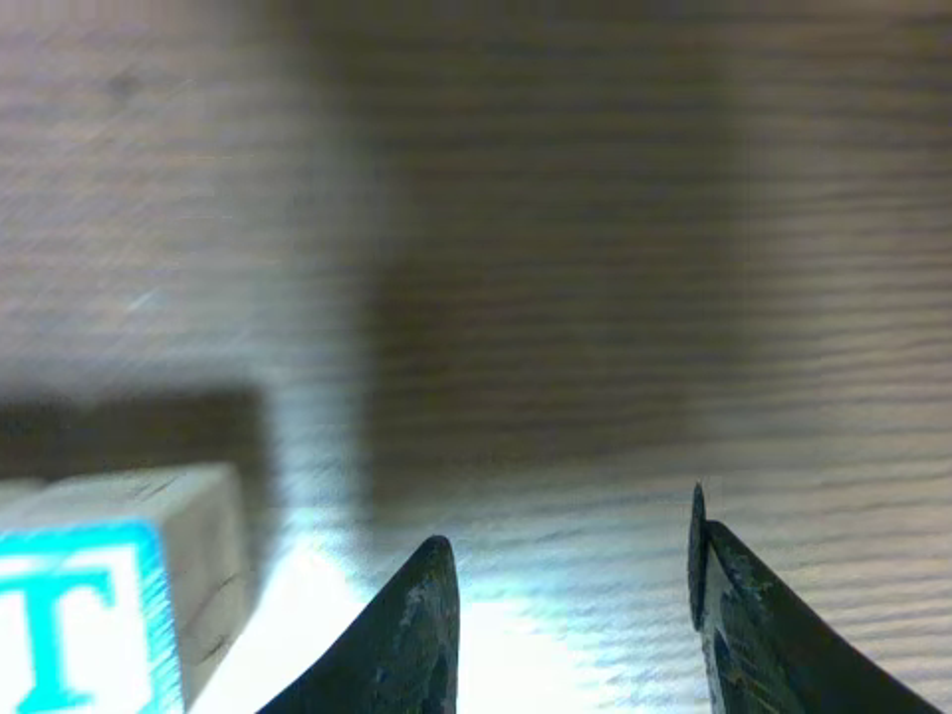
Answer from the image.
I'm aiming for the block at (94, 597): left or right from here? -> Left
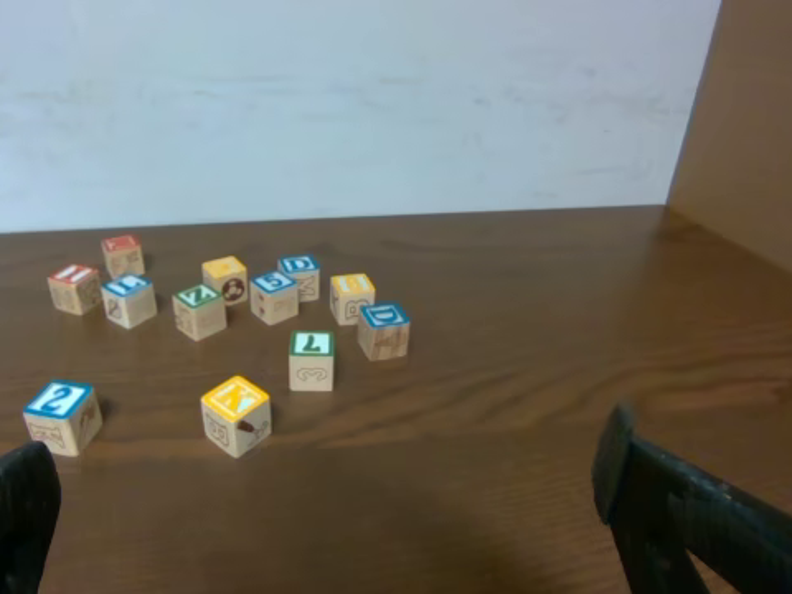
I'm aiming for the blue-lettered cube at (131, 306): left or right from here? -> Left
